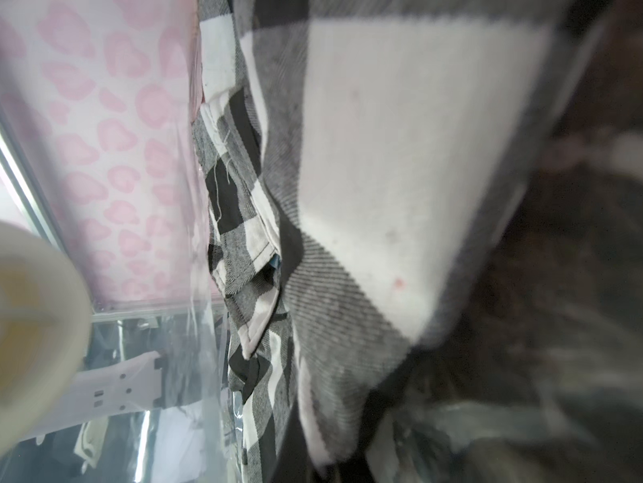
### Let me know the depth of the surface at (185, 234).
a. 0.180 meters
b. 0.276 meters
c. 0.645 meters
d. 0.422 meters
c. 0.645 meters

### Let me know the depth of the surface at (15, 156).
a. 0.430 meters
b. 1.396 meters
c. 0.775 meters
a. 0.430 meters

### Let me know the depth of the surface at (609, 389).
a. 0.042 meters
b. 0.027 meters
a. 0.042 meters

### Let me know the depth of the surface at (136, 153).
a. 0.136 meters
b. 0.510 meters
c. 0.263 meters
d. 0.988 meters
b. 0.510 meters

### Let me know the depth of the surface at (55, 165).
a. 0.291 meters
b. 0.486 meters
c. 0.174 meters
b. 0.486 meters

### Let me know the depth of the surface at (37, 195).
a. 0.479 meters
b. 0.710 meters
a. 0.479 meters

